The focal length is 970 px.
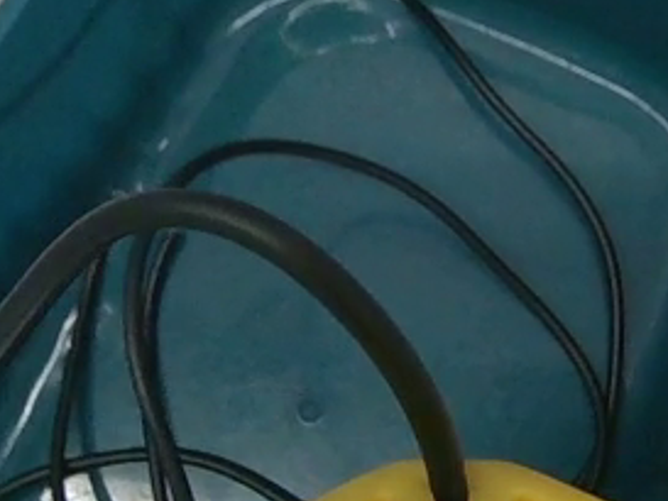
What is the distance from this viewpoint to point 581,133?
0.232 meters

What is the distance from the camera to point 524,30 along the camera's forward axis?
0.236 meters

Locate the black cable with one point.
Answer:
(265,228)

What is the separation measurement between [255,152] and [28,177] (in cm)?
5.6

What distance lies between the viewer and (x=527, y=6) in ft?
0.755

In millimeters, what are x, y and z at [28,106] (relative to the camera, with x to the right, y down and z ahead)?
(-65, -31, 212)

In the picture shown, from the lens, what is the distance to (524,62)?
23.7 centimetres

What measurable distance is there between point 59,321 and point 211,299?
3.8 cm

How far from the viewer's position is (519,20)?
9.25 inches

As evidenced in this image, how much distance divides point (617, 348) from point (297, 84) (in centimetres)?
10.4

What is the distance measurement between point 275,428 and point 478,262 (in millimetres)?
62

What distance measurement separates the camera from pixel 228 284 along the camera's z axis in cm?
24.4

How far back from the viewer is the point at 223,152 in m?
0.250

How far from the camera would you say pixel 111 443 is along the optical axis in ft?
0.794

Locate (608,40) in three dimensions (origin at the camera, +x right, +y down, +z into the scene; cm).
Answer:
(6.6, -5.1, 22.4)
